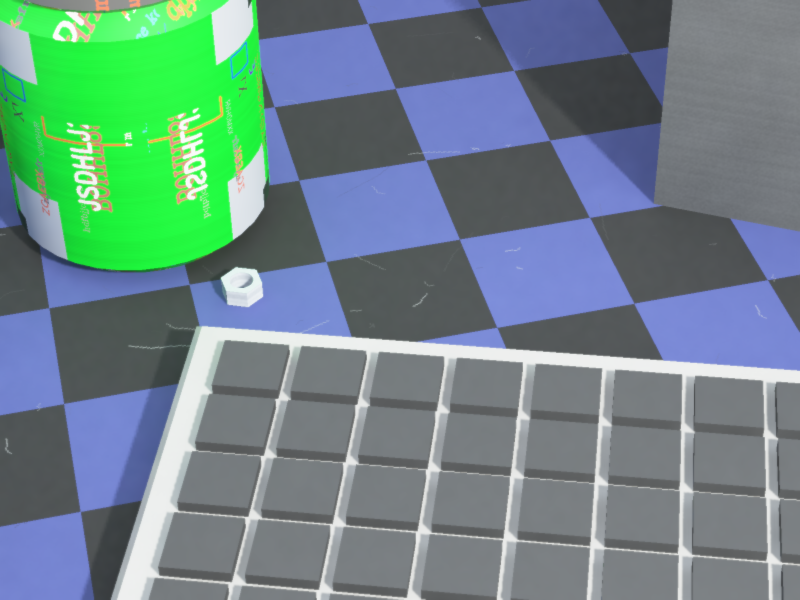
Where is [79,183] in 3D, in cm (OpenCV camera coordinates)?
(-8.2, -3.0, 47.6)

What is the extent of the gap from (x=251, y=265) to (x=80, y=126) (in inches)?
2.57

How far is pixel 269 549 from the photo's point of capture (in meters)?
0.405

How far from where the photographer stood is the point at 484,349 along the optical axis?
0.456 meters

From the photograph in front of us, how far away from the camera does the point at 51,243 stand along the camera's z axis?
0.497 m

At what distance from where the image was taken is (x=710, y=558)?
1.315ft

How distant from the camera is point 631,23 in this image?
0.591 meters

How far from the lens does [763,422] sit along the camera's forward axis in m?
0.432

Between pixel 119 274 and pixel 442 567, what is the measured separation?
14.7 centimetres

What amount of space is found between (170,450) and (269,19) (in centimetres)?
20.6

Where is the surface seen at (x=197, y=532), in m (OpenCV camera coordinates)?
(-0.044, 0.051, 0.409)

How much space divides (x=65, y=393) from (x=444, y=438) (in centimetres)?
10.2

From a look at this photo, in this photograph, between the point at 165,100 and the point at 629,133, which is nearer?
the point at 165,100

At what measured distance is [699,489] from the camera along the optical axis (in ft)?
1.375

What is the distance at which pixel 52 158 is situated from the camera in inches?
18.68

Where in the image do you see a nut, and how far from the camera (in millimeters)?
[239,281], 495 millimeters

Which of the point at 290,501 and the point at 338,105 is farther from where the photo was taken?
the point at 338,105

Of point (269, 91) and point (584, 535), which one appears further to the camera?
point (269, 91)
